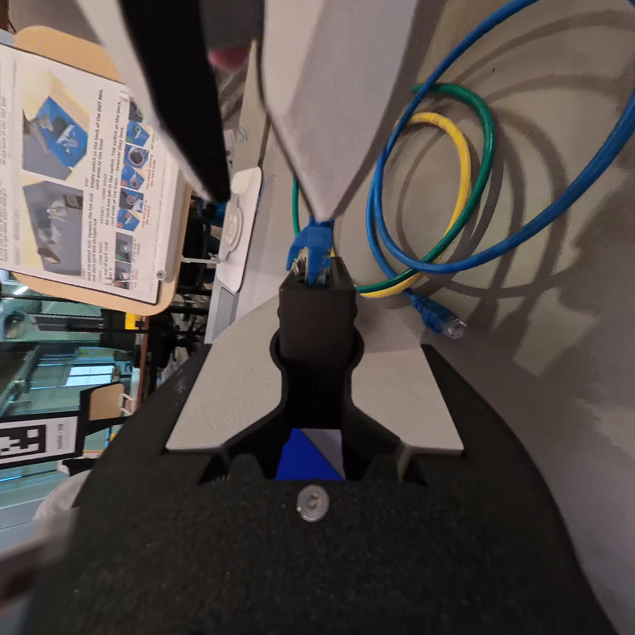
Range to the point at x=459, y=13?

19 cm

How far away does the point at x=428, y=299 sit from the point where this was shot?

19 cm

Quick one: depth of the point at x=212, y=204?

212 cm

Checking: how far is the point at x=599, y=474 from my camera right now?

12 cm

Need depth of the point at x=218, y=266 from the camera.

61 cm

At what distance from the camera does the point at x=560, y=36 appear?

14 cm

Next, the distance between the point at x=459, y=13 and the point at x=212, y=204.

225 cm

